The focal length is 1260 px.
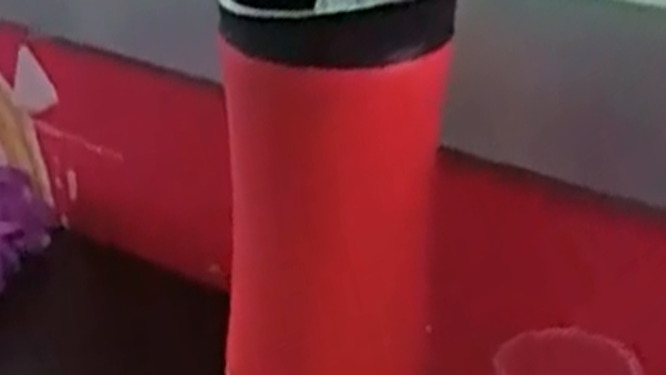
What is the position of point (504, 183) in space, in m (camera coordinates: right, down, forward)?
(0.064, -0.001, 0.481)

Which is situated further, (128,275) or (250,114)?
(128,275)

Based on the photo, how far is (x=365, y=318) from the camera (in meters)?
0.426

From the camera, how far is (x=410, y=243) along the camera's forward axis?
429 mm

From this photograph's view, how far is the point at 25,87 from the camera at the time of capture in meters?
0.654

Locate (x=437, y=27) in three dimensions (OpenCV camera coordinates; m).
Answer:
(0.032, -0.049, 0.398)

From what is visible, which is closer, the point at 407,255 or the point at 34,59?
the point at 407,255

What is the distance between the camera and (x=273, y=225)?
0.410m

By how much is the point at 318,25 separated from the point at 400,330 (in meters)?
0.112

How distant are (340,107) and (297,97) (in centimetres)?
1.5

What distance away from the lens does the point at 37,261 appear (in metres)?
0.608

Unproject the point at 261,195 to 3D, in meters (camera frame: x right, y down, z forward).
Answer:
(-0.023, 0.002, 0.406)

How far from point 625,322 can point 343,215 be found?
12.5 cm

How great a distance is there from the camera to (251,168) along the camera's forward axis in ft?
1.322

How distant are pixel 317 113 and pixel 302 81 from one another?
0.012 metres

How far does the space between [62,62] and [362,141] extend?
282mm

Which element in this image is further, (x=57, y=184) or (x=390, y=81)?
(x=57, y=184)

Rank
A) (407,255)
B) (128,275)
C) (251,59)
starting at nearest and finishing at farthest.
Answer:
(251,59), (407,255), (128,275)

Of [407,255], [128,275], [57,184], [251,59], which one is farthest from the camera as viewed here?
[57,184]

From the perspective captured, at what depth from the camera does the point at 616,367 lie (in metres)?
0.455

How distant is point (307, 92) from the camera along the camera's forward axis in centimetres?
38.7

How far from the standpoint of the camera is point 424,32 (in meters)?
0.397

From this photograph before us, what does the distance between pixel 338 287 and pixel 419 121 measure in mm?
60
